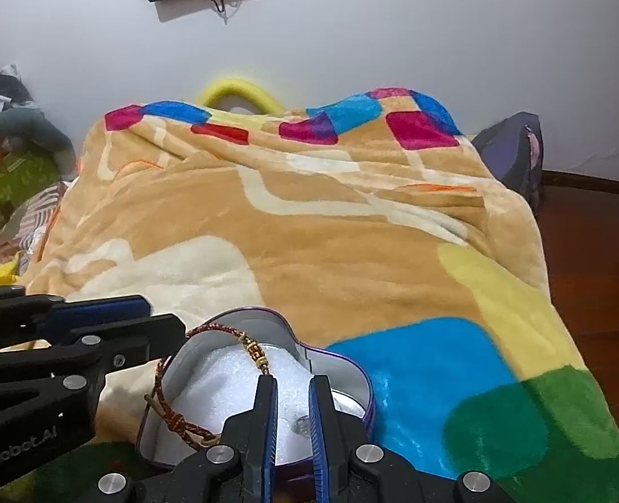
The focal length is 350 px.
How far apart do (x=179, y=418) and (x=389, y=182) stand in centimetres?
39.6

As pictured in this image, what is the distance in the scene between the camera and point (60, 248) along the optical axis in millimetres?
316

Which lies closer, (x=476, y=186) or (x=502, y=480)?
(x=502, y=480)

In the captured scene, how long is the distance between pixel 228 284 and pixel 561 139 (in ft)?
5.466

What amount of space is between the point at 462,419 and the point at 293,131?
2.025ft

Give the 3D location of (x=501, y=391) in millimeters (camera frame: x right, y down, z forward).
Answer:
(101, 68, 150)

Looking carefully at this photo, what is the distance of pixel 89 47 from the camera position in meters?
1.105

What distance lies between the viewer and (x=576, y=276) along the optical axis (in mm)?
943

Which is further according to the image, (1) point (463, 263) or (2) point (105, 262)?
(2) point (105, 262)

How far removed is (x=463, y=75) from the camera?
114.7 centimetres

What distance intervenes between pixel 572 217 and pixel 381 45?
1046 millimetres

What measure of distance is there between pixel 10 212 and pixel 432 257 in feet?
5.629

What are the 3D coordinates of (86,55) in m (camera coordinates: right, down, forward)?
(-0.948, -0.924, 1.129)

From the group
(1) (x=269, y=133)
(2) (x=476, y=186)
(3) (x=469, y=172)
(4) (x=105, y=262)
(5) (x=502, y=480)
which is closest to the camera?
(5) (x=502, y=480)

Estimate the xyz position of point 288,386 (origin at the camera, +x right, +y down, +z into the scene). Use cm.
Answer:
(-1.0, 6.3, 15.4)

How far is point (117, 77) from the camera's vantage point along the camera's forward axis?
1.216m

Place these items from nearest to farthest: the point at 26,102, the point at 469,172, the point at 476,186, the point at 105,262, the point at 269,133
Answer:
the point at 105,262 → the point at 476,186 → the point at 469,172 → the point at 269,133 → the point at 26,102

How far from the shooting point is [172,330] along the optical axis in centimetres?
13.5

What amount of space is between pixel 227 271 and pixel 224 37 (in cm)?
125.3

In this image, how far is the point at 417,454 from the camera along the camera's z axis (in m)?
0.129

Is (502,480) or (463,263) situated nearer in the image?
(502,480)

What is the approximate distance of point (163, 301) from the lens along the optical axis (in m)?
0.237

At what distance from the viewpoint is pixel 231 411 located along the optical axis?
0.144 m
